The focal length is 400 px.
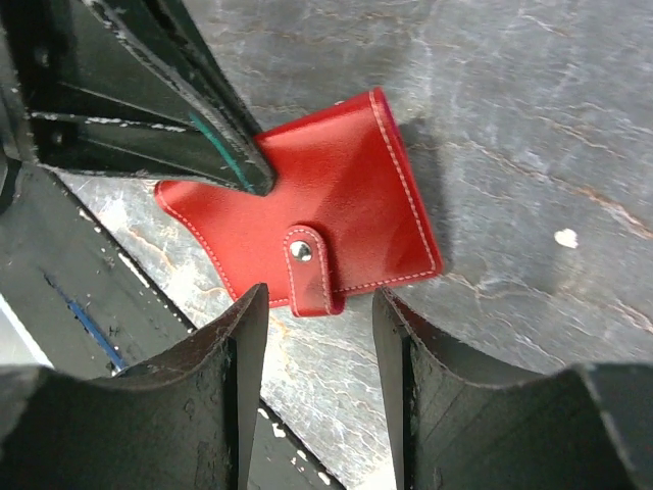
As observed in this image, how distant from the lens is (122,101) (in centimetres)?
12.8

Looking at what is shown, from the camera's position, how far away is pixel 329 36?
17.4cm

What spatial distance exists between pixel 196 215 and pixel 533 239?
0.137 meters

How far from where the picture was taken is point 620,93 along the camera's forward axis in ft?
0.426

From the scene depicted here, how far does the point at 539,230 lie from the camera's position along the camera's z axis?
0.144 metres

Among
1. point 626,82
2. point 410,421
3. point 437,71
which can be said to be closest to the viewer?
point 410,421

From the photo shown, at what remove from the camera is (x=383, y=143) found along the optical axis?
0.443 feet

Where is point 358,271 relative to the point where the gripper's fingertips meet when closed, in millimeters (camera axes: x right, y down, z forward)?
(16, -8, 12)

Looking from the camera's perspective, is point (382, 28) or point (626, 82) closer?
point (626, 82)

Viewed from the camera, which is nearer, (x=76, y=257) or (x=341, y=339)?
(x=341, y=339)

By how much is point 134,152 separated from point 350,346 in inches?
4.74

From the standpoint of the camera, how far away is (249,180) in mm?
154

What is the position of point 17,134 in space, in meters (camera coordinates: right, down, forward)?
(-0.094, -0.034, 0.121)

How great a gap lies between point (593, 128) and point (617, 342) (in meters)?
0.074

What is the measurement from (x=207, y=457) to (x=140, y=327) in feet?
0.652

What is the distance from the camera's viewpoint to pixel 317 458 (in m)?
0.197

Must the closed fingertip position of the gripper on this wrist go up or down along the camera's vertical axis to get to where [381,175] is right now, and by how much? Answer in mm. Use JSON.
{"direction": "up", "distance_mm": 43}

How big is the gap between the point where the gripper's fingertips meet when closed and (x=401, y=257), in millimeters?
34

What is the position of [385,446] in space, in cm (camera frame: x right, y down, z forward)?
(2.7, 9.0, 18.0)

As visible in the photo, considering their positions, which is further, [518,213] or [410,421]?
[518,213]

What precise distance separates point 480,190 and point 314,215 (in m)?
0.064

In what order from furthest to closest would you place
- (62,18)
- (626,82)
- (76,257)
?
(76,257) > (626,82) > (62,18)

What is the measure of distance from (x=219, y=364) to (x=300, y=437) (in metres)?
0.140

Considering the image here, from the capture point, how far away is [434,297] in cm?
16.4

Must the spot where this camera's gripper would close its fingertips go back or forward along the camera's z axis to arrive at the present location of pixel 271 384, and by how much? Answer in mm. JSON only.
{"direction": "forward", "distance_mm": 56}

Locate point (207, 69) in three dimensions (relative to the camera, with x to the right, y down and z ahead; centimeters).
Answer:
(-3.8, -5.8, 13.1)

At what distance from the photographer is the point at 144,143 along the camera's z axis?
5.59 inches
